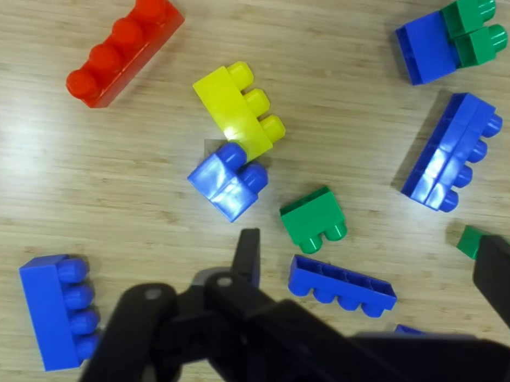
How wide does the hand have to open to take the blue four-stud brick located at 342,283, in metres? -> 0.042 m
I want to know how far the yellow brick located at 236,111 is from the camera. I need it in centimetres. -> 39.8 cm
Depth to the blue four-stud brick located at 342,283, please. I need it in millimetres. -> 455 mm
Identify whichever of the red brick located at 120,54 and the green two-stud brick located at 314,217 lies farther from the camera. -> The green two-stud brick
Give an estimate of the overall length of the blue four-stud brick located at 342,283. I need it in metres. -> 0.129 m
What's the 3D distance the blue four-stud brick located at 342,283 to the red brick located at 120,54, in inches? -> 12.8 in
